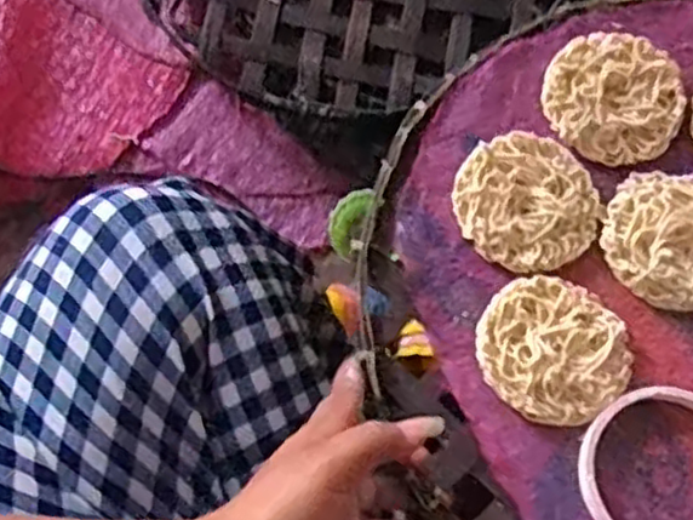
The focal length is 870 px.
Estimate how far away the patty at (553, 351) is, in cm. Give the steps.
Edges: (474, 351), (631, 351)
Actual size ≈ 8.0 cm
Apparent size = 631 - 474 = 157 px
Distance = focal length · actual size / apparent size = 870 · 8.0 / 157 = 44.3 cm
